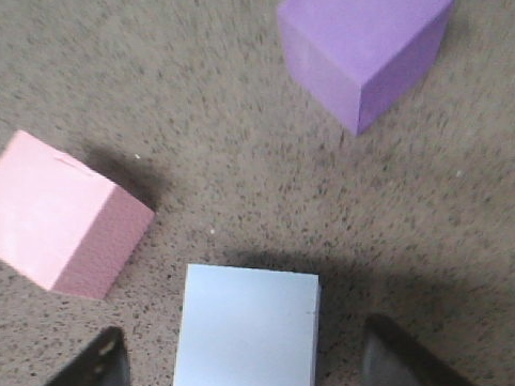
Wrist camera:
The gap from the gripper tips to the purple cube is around 0.19 m.
